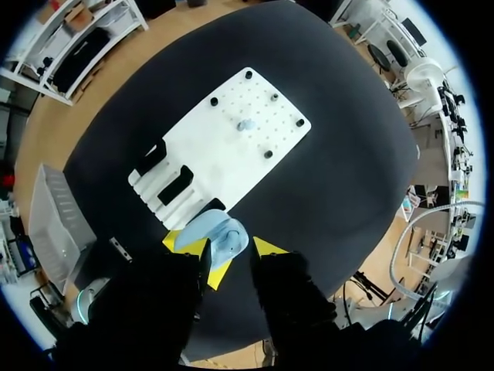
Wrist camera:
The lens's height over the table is 10.0 inches.
